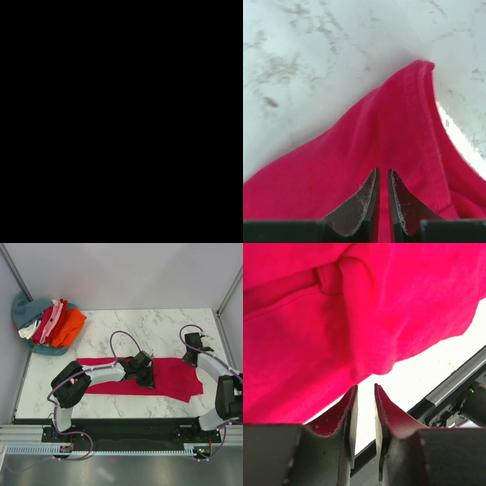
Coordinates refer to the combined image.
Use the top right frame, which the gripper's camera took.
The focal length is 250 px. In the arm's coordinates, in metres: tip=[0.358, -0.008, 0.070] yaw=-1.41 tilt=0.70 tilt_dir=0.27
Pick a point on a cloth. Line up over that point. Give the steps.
Cloth: pixel (375, 133)
Spot straight below the gripper: (388, 161)
Gap right in the picture ≈ -0.010 m
Gap up in the picture ≈ 0.022 m
Picture right, in the arm's axes = (cos(yaw), sin(yaw)) = (cos(-1.41), sin(-1.41)) = (0.160, -0.987)
Picture up, in the arm's axes = (-sin(yaw), cos(yaw)) = (0.987, 0.160)
Move = gap right · picture right + gap up · picture up = -0.010 · (0.160, -0.987) + 0.022 · (0.987, 0.160) = (0.020, 0.013) m
Target = tip + move = (0.358, -0.008) + (0.020, 0.013) = (0.378, 0.005) m
Length of the move = √(0.020² + 0.013²) = 0.024 m
Lined up before moving (within 0.02 m)? 0.024 ≥ 0.02, so no
